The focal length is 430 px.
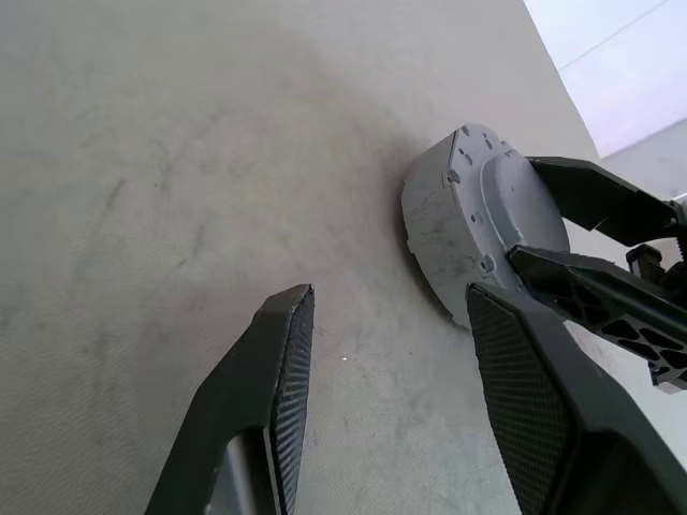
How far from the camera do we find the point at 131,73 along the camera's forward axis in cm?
11.1

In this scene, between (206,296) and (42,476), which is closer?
(42,476)

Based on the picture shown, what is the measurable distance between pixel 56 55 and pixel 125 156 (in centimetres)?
2.9

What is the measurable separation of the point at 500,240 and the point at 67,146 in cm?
13.8

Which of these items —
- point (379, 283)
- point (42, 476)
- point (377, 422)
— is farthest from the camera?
point (379, 283)

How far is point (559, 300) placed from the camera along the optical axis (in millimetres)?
150

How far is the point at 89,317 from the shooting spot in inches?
3.27

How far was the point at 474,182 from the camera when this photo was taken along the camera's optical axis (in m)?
0.162

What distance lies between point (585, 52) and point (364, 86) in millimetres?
1032

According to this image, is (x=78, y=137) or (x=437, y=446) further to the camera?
(x=437, y=446)

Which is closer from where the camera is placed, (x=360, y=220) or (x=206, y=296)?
(x=206, y=296)

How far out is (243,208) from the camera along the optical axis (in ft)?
0.392

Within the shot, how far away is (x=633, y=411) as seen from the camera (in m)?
0.062

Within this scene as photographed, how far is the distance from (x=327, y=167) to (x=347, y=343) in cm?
6.4

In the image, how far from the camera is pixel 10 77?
90 mm

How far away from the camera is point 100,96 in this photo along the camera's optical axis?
0.337ft

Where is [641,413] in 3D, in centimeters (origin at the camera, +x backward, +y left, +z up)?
(-6.2, -4.4, -2.3)

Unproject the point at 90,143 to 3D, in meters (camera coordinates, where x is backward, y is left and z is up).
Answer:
(-0.097, 0.059, 0.027)

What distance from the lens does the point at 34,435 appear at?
0.231 feet

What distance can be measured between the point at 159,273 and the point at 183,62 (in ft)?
0.227

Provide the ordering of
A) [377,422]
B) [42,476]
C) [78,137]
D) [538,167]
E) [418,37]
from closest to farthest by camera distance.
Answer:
[42,476] < [78,137] < [377,422] < [538,167] < [418,37]

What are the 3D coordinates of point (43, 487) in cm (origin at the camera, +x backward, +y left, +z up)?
(-6.9, 5.0, -3.8)
